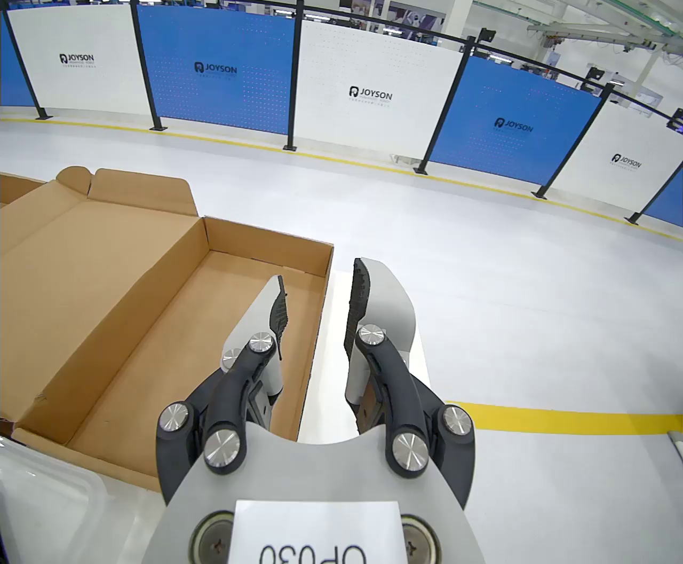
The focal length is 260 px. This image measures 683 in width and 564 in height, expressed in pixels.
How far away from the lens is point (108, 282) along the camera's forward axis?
285mm

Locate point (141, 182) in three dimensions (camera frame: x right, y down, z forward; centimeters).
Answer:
(-28.4, -14.4, 38.4)

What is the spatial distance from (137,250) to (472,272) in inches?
65.51

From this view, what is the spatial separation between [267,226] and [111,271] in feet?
4.443

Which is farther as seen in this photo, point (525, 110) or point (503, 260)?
point (525, 110)

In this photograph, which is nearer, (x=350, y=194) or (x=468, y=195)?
(x=350, y=194)

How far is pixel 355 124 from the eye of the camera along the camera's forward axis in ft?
7.922

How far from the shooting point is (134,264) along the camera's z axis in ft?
1.011

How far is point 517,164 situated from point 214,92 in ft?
9.882

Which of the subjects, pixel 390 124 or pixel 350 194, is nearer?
pixel 350 194

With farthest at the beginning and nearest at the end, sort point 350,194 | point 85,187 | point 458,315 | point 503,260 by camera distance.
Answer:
point 350,194
point 503,260
point 458,315
point 85,187

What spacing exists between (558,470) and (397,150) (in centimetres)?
260.9

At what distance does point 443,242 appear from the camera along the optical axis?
1740 millimetres

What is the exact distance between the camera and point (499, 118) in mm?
2207

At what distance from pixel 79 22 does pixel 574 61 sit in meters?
11.178

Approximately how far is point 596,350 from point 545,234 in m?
1.190

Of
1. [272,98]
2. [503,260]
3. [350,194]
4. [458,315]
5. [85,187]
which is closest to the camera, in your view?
[85,187]

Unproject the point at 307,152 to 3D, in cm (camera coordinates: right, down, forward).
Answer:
(-21.2, -124.0, 253.0)

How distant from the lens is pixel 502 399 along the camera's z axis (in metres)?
0.974

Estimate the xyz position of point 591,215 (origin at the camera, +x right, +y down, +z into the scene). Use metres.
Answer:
(2.869, -0.678, 2.549)

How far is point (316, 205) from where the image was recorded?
1.864 m

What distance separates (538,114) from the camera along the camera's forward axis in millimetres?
2130

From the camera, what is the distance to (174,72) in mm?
2179
